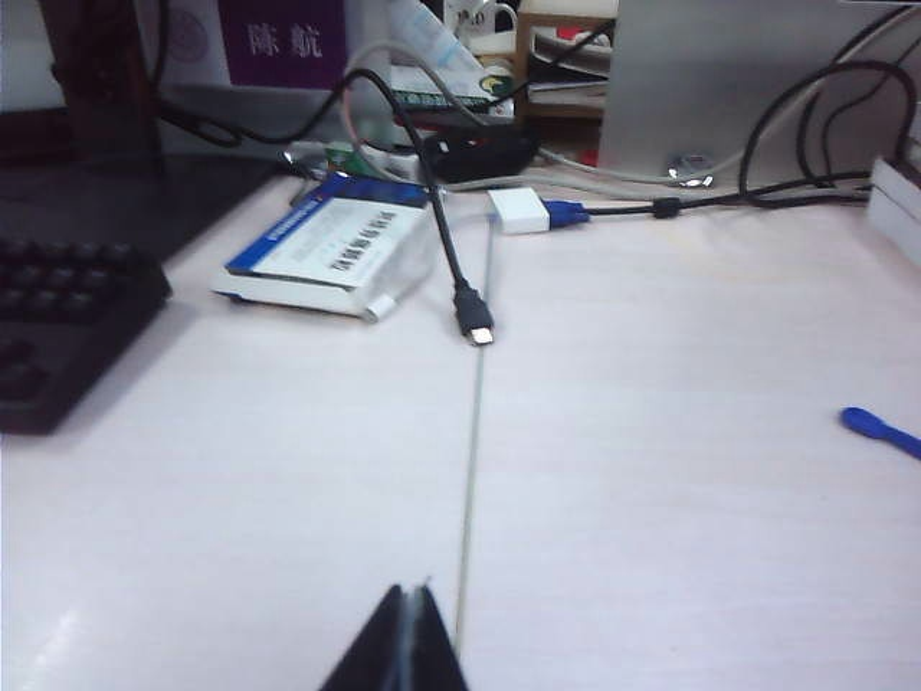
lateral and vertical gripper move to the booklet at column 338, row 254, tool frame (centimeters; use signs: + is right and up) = (-8.5, -7.9)
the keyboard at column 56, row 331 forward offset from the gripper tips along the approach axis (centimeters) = 24.2
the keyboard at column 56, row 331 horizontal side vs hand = left
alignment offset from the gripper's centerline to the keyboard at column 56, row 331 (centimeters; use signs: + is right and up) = (-21.4, -8.2)
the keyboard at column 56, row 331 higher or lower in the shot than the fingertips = higher
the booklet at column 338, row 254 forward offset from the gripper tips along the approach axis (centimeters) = 35.2
